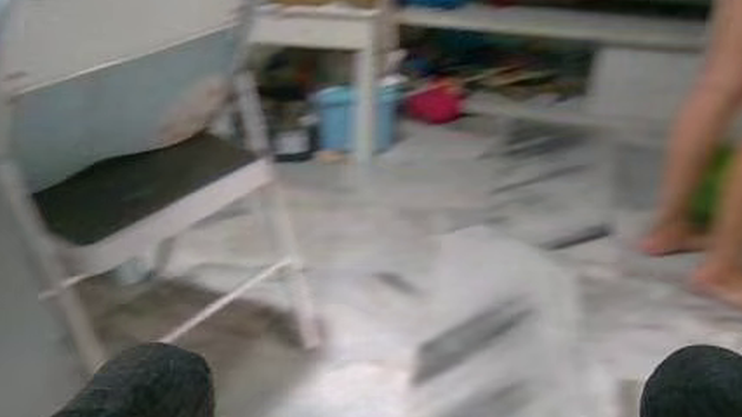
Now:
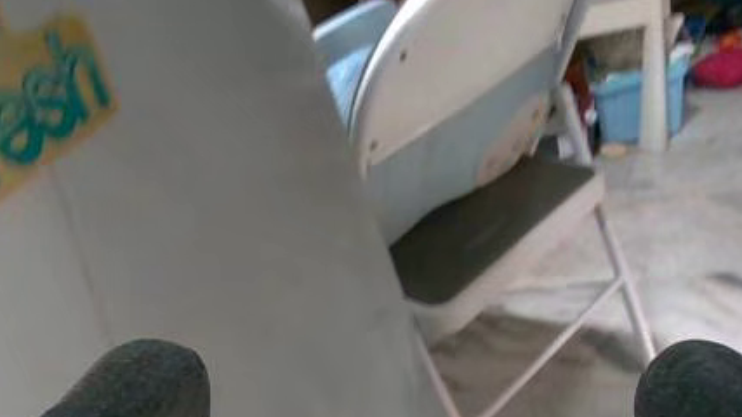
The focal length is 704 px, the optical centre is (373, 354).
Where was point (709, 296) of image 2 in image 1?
[372, 290]
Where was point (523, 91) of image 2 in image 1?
[198, 68]
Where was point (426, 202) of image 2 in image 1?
[92, 151]
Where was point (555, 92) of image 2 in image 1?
[231, 78]
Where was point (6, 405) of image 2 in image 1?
out of view
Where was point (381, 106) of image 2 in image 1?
[21, 38]
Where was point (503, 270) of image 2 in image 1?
[155, 225]
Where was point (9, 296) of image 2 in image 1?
out of view
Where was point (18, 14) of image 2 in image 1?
out of view
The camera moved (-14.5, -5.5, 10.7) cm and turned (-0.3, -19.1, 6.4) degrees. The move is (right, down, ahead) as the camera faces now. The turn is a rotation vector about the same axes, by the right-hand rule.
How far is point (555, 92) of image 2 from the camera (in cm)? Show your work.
Same point in image 1: (231, 78)
Lens distortion: small
Corrected for the turn = (231, 78) rotated by (0.3, 19.1, -6.4) degrees = (438, 83)
Shift in x = 438 − 555 = -117 px
Pixels from centre = 438 − 373 = 65 px
Depth = (focal length × move right − pixels from centre × move ahead) / shift = (704 × (-14.5) − 65 × 10.7) / (-117) = (-10208 − 695.5) / (-117) = -10903.5 / (-117) = 93.2 cm
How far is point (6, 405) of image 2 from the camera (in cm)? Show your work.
Same point in image 1: out of view, so can't triangulate
Depth by eye ≈ 25.9 cm
